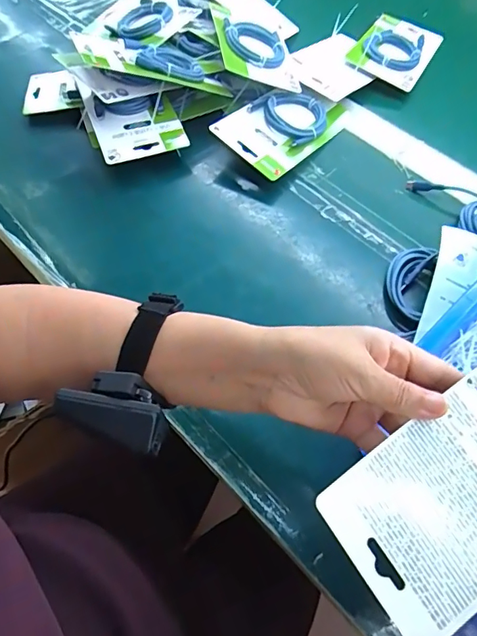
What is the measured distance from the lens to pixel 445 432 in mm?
275

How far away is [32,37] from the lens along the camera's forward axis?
70.5 cm

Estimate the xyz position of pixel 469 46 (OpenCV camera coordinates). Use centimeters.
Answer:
(33.8, -39.8, 68.6)

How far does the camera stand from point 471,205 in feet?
1.674

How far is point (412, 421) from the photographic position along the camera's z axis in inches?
10.83

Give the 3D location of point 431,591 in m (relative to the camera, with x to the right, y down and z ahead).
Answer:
(0.105, 0.149, 0.254)

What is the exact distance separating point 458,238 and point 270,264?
0.183 m

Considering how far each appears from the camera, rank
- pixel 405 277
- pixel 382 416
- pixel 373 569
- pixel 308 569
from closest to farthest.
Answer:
1. pixel 373 569
2. pixel 382 416
3. pixel 308 569
4. pixel 405 277

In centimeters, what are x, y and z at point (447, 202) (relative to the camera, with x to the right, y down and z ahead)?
(23.5, -13.1, 52.8)

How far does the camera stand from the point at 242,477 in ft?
1.256

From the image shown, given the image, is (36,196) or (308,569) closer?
(308,569)

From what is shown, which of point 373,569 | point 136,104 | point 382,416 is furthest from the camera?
point 136,104

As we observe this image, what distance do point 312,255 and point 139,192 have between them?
225 millimetres

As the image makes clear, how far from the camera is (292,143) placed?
0.554 meters

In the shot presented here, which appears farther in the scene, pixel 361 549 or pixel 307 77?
pixel 307 77

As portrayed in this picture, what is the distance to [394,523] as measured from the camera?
0.259m

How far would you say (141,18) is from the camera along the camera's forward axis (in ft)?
2.171

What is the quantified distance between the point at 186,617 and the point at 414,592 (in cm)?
36.7

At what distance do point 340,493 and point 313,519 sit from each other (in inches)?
5.06

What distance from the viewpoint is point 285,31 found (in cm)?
69.2

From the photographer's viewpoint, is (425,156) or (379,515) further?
(425,156)

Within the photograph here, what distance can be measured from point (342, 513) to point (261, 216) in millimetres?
345

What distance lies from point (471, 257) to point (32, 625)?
1.467ft
